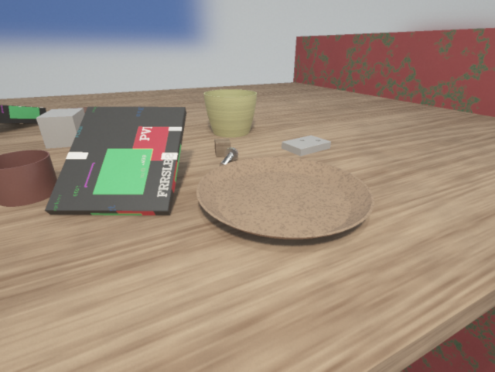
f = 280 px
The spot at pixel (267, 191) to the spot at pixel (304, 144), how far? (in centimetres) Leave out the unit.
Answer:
15.9
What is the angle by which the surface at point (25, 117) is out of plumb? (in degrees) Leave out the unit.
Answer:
0
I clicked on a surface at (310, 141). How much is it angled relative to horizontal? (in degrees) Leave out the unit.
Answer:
0
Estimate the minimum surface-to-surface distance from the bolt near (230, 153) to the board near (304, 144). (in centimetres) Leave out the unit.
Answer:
8.5
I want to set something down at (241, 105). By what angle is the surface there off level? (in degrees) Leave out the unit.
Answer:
85
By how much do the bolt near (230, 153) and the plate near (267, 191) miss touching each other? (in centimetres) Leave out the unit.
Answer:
1.3
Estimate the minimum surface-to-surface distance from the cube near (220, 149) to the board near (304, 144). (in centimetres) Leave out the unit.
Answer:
8.4
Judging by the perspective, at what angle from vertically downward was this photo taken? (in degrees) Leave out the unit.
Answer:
64
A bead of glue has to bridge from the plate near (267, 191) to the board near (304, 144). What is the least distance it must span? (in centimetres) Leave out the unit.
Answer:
5.7
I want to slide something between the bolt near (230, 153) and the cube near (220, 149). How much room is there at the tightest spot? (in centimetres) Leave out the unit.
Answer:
1.0
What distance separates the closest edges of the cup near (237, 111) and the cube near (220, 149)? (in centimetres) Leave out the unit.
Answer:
6.8
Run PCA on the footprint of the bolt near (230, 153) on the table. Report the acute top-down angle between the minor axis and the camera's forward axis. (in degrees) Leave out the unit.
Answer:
77
